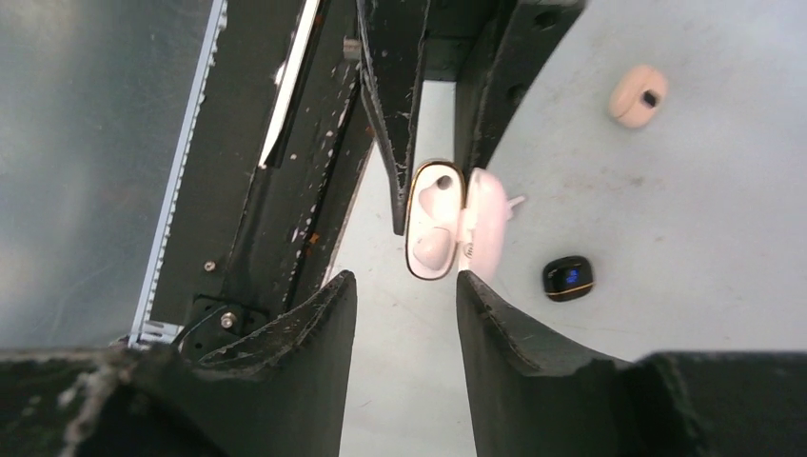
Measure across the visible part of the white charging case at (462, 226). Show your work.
Physical size: about 4.1 cm
Endpoints: (408, 214), (503, 235)
Size in the image = sqrt((503 - 408)^2 + (235 - 214)^2) = 97 px
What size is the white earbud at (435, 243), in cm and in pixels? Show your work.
Physical size: about 1.7 cm
Endpoints: (423, 264), (445, 230)
Size in the image = sqrt((445 - 423)^2 + (264 - 230)^2) = 40 px
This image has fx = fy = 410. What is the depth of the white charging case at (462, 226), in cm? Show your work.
Distance = focal length * physical size / size in the image = 410 * 4.1 / 97 = 17.3 cm
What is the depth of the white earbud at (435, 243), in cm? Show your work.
Distance = focal length * physical size / size in the image = 410 * 1.7 / 40 = 17.4 cm
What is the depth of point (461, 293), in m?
0.136
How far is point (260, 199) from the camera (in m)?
0.377
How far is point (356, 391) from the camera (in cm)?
43.9
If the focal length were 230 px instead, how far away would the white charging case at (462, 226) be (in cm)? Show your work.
Distance = focal length * physical size / size in the image = 230 * 4.1 / 97 = 9.7 cm
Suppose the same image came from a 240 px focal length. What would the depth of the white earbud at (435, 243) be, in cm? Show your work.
Distance = focal length * physical size / size in the image = 240 * 1.7 / 40 = 10.2 cm
